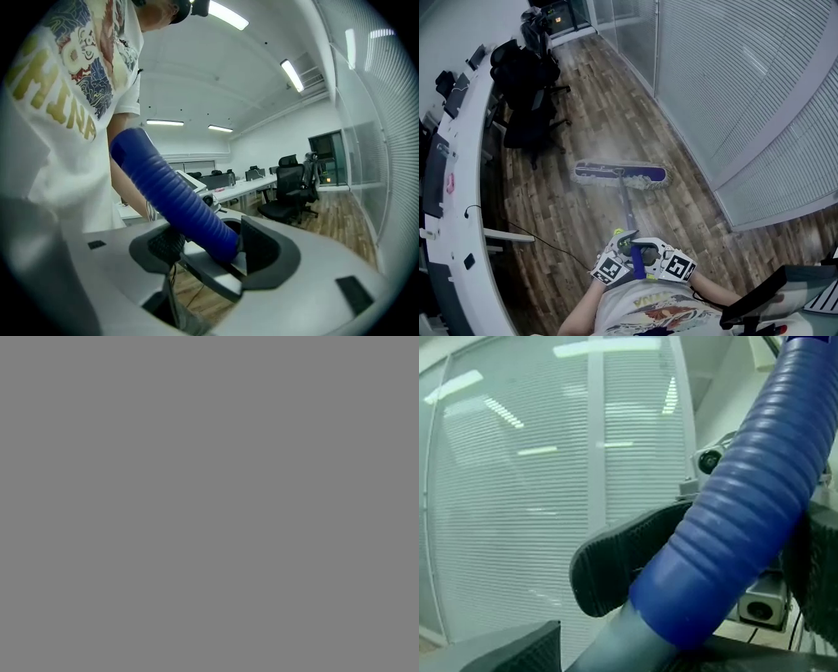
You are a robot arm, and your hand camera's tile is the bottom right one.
- Say the depth of the spot at pixel [493, 578].
- 85 centimetres.
- Depth estimate for the spot at pixel [443, 449], please.
- 91 centimetres.
- Depth of the spot at pixel [485, 371] from the viewer?
- 95 centimetres.
